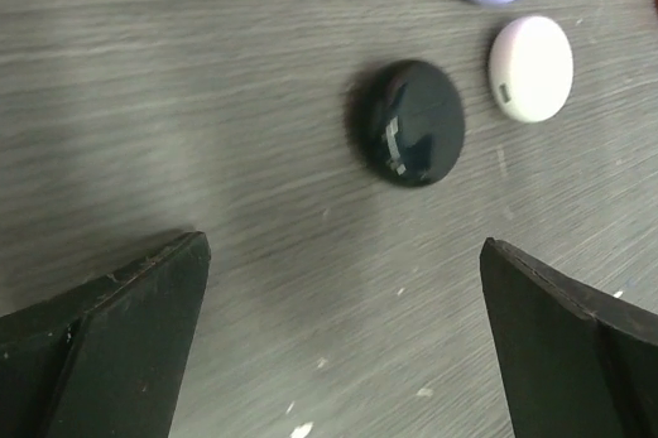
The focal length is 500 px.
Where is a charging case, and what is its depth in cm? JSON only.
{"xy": [531, 54], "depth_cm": 22.4}
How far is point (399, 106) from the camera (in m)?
0.174
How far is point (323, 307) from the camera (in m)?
0.183
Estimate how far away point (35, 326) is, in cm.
7.8
